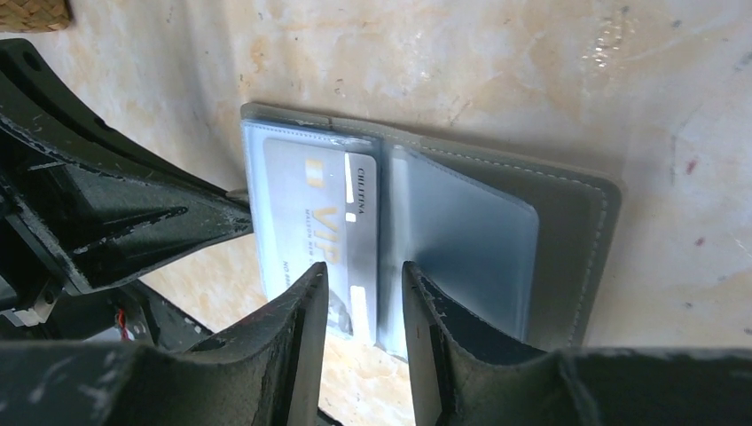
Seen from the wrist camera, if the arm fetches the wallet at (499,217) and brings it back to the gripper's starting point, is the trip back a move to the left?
Yes
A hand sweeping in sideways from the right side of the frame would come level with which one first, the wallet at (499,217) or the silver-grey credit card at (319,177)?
The wallet
